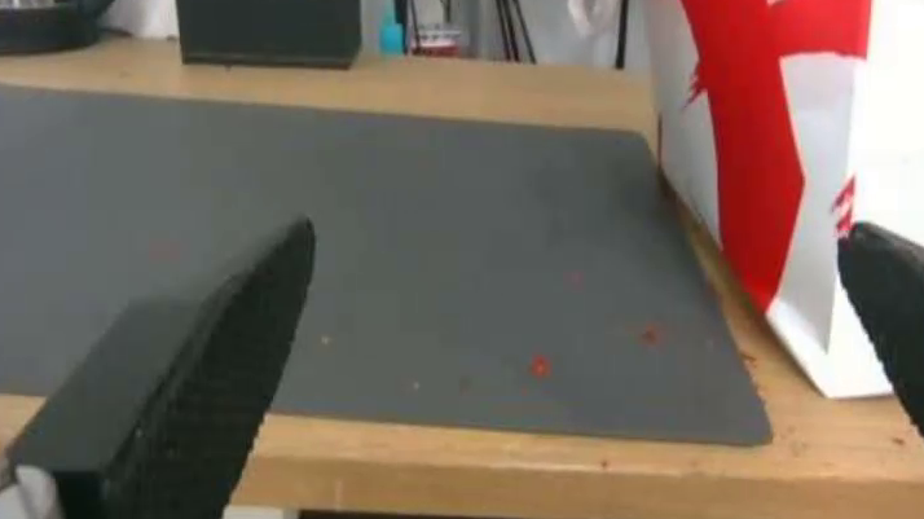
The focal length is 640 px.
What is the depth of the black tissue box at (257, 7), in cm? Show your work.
Actual size ≈ 21.4 cm
Edge pixels: (176, 5), (360, 11)
Apparent size = √((360 − 176)² + (11 − 5)²) = 184 px
Depth = focal length × actual size ÷ apparent size = 640 × 21.4 ÷ 184 = 74.4 cm
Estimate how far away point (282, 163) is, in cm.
52.7
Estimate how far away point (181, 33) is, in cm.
76.1
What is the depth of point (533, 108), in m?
0.718
